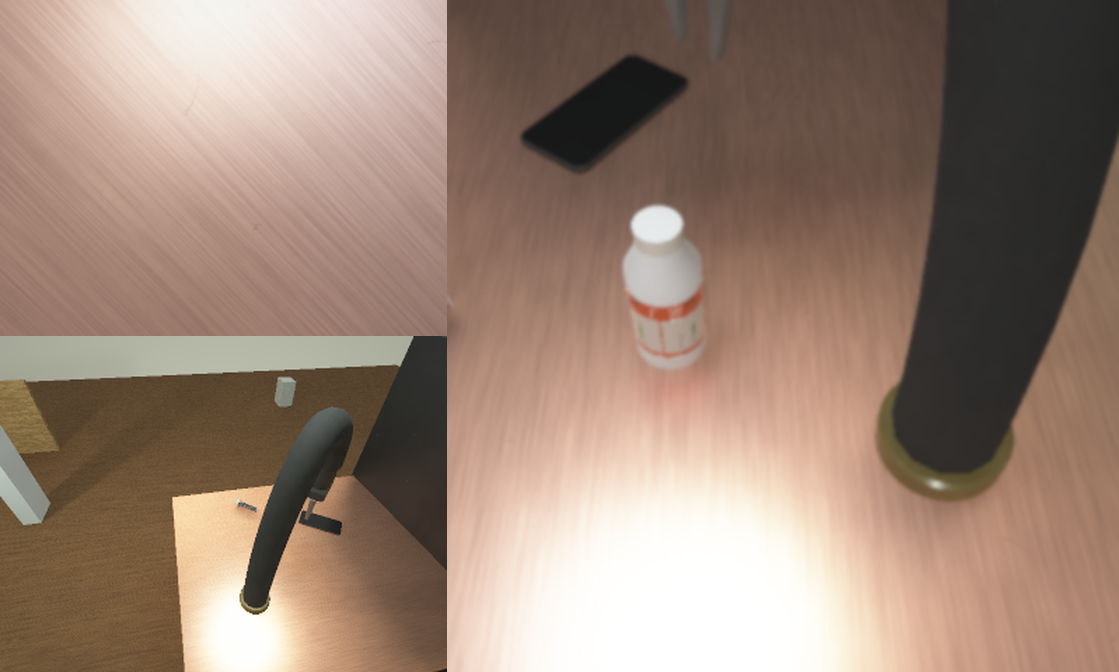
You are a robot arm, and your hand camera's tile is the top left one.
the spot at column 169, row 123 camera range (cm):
28.7
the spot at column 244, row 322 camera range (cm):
30.0
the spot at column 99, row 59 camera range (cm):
28.3
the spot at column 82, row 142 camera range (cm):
28.9
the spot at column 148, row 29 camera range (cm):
28.1
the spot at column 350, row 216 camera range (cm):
29.2
